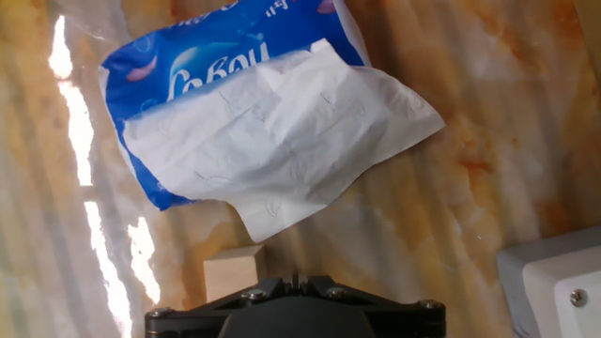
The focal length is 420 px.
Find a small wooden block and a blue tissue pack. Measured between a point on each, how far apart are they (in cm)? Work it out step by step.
Small wooden block: pixel (237, 267), depth ~ 23.9 cm
Blue tissue pack: pixel (189, 54), depth ~ 22.2 cm
Offset across the image ~ 11.7 cm
Depth offset = 23.9 - 22.2 = 1.7 cm
Straight-line distance = sqrt(offset across the image**2 + depth offset**2) = sqrt(11.7**2 + 1.7**2) = 11.8 cm
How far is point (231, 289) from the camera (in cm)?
24.0
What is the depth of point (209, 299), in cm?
24.2
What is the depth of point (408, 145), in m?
0.248
